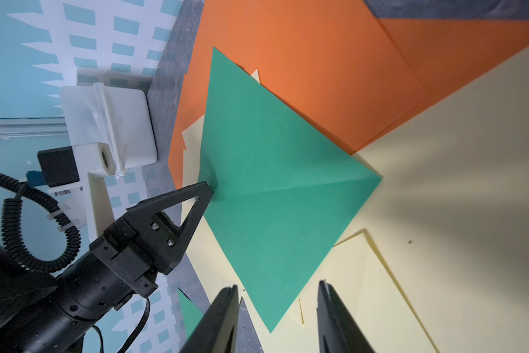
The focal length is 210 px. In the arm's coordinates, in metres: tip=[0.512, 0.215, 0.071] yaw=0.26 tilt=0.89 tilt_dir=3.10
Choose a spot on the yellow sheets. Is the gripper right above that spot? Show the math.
Yellow sheets: at (469, 196)
Spot straight below the gripper: (345, 258)
Error right in the image ≈ 0.049 m
Error up in the image ≈ 0.048 m
Image right, in the arm's axes = (cos(yaw), sin(yaw)) = (cos(0.26), sin(0.26)) = (0.966, 0.257)
Image up, in the arm's axes = (-sin(yaw), cos(yaw)) = (-0.257, 0.966)
Move = error right × image right + error up × image up = 0.049 × (0.966, 0.257) + 0.048 × (-0.257, 0.966) = (0.035, 0.059) m
Goal = tip + move = (0.512, 0.215) + (0.035, 0.059) = (0.547, 0.274) m
Distance to move = √(0.035² + 0.059²) = 0.069 m
Lined up (within 0.02 m)? 0.069 ≥ 0.02, so no
